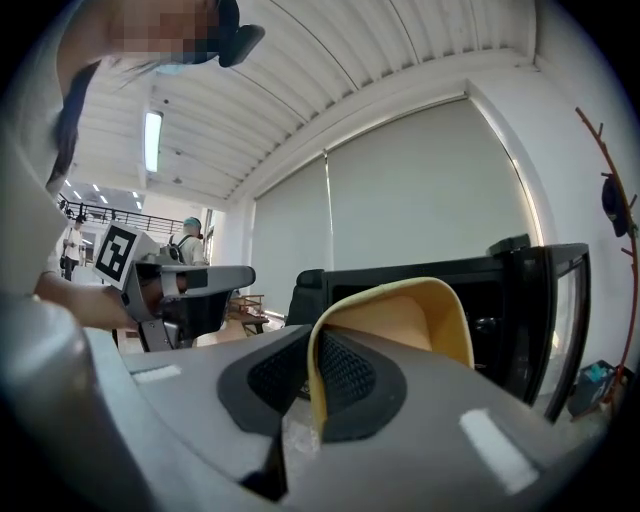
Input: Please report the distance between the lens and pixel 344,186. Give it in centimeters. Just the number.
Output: 156.8
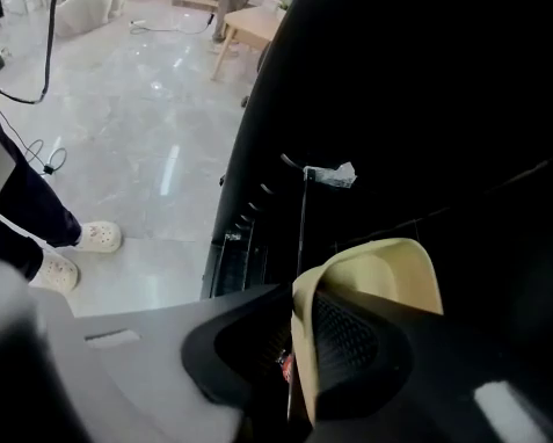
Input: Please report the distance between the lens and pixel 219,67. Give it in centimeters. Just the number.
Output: 91.9
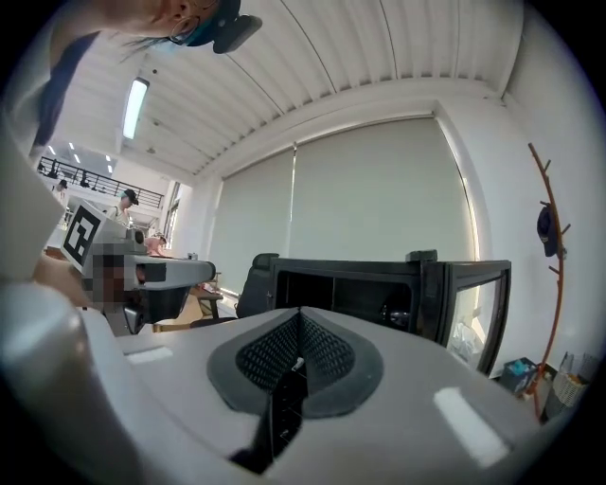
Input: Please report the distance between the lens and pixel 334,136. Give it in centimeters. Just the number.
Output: 153.9
